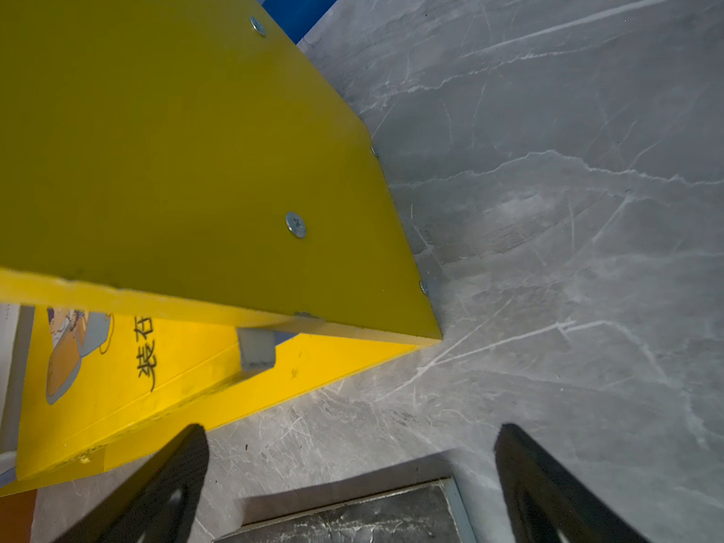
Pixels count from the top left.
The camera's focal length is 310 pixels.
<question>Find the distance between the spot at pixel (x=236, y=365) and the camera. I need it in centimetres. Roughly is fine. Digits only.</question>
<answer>9</answer>
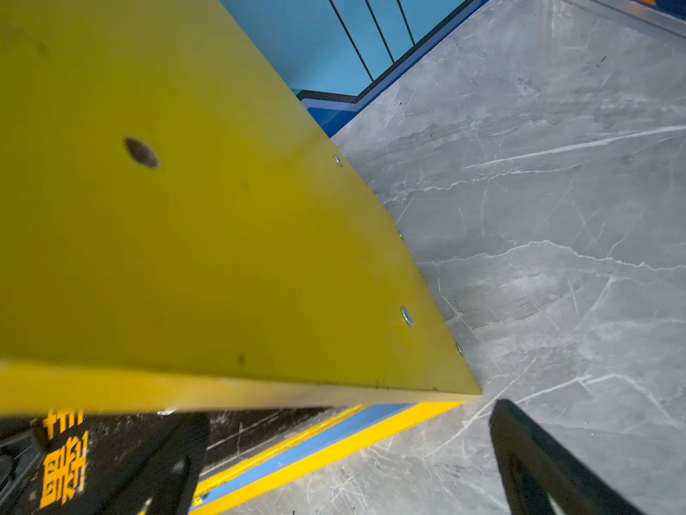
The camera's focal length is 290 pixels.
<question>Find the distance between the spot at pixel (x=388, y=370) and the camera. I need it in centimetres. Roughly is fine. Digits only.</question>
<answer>10</answer>
